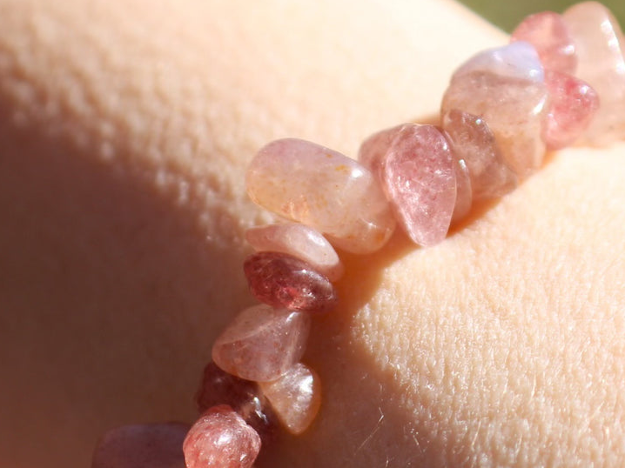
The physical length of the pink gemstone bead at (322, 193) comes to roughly 1.1 cm.
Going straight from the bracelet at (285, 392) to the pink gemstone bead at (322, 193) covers 1.4 cm.
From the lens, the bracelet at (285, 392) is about 12.7 cm away.
